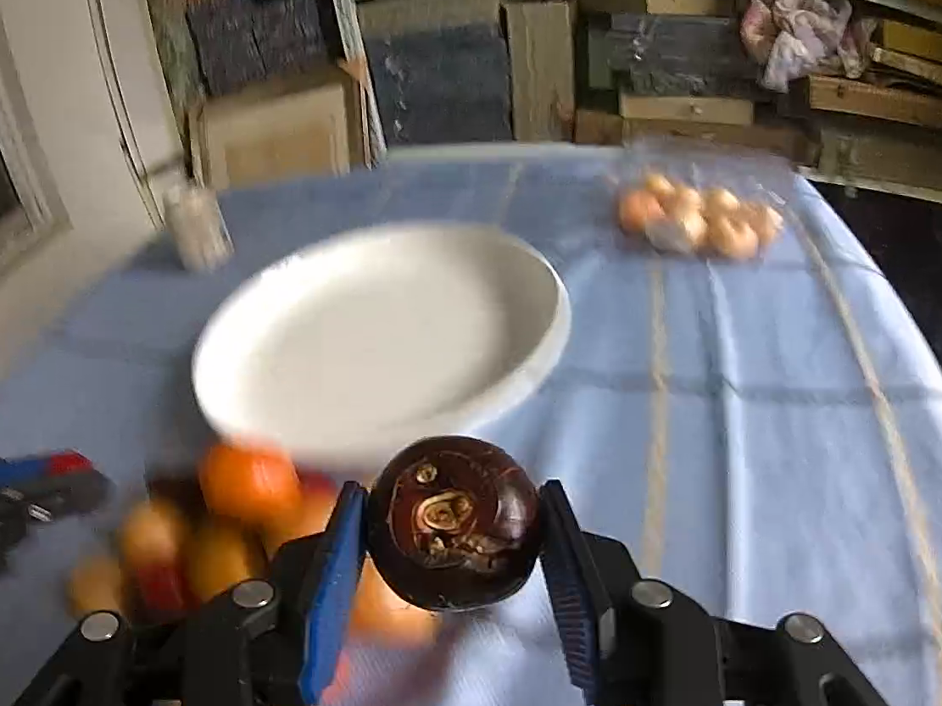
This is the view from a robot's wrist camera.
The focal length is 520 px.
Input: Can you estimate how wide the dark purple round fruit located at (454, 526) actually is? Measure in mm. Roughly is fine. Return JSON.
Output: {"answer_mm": 37}
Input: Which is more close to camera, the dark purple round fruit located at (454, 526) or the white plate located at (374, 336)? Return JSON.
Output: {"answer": "dark purple round fruit"}
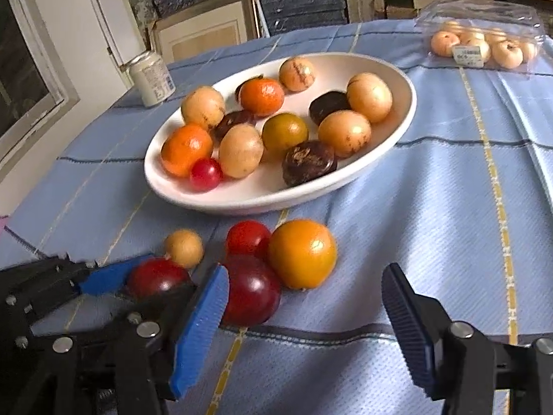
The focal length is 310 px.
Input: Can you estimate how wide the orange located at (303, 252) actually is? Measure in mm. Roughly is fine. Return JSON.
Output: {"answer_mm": 38}
